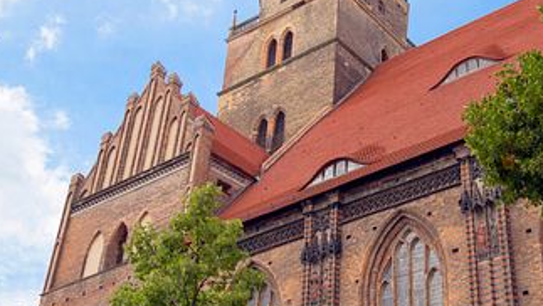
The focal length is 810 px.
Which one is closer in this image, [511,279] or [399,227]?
[511,279]

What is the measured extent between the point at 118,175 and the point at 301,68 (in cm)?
709

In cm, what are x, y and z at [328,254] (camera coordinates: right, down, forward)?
(124, 217, 1727)

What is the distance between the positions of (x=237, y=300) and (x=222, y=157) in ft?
36.1

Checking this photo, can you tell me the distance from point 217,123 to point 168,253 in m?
13.6

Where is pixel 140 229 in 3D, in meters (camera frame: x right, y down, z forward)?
(-2.02, 1.20, 13.11)

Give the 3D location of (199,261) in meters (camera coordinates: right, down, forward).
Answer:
(-1.04, 1.61, 12.27)

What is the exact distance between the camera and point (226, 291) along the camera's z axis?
40.3 feet

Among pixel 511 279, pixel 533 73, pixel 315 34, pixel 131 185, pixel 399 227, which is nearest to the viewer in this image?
pixel 533 73

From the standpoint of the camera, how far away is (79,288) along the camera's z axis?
73.3ft

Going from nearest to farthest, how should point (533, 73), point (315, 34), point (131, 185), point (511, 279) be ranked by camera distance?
1. point (533, 73)
2. point (511, 279)
3. point (131, 185)
4. point (315, 34)

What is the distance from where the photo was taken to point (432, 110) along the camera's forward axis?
1902cm

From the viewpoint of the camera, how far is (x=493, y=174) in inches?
337

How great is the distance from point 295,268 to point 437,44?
34.2 ft

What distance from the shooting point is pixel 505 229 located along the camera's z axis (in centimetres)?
1446

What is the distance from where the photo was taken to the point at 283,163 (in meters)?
22.6

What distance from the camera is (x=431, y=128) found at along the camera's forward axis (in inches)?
701

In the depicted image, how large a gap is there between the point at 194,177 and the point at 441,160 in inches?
289

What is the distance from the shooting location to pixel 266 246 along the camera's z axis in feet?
62.5

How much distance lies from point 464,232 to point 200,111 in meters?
11.0

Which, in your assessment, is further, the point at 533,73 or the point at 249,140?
the point at 249,140

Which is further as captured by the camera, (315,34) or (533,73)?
(315,34)

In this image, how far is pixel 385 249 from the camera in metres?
16.7
